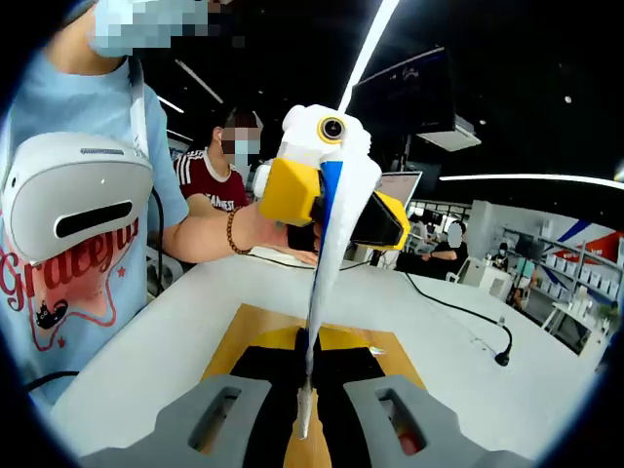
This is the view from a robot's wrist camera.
Of the surface at column 173, row 299 and the surface at column 430, row 391, the more distant from the viewpoint is the surface at column 173, row 299.
From where the picture was taken, the surface at column 304, row 142 is about 15.9 centimeters away.
The surface at column 416, row 322 sits 34.6 centimeters from the camera.
